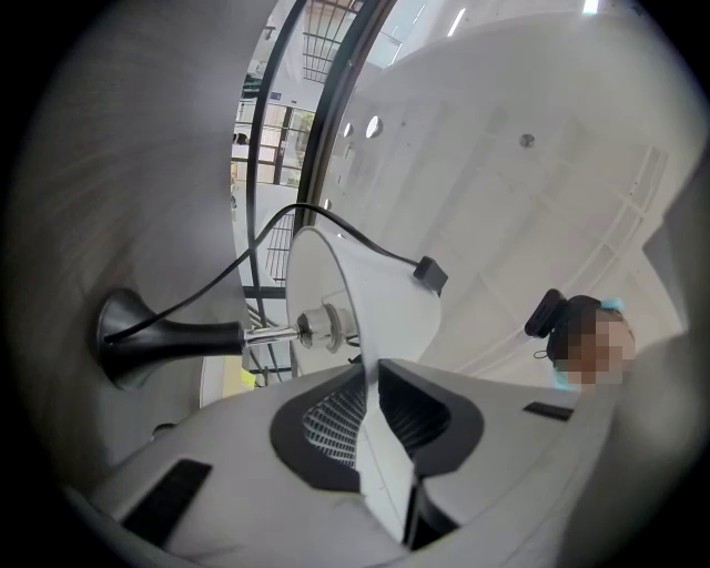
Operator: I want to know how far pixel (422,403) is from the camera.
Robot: 64 millimetres from the camera.
